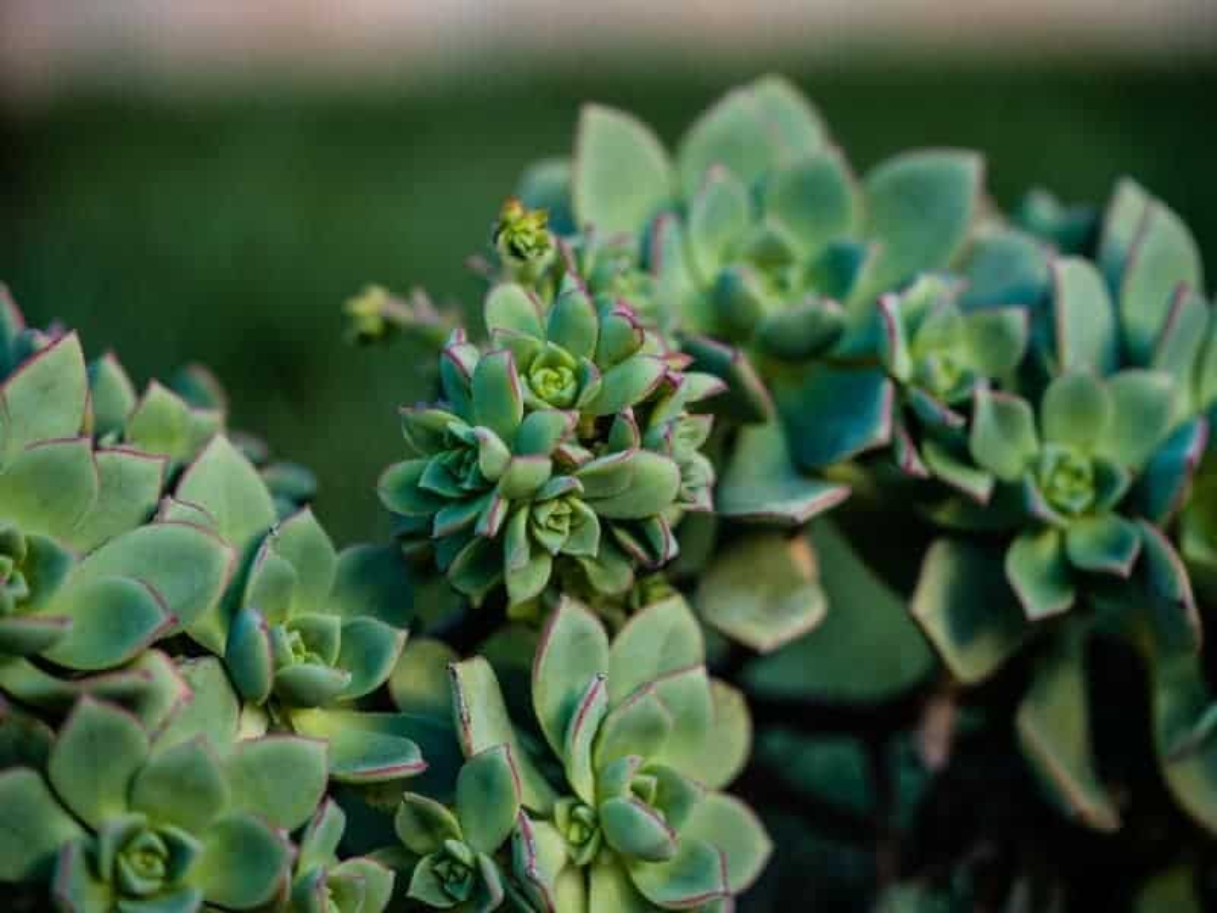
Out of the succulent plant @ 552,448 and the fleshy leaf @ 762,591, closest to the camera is the succulent plant.
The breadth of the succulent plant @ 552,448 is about 3 inches.
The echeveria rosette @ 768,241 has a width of 4 inches.
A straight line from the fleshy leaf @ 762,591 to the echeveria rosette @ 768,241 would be 4 inches long.
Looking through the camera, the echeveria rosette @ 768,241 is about 28 inches away.
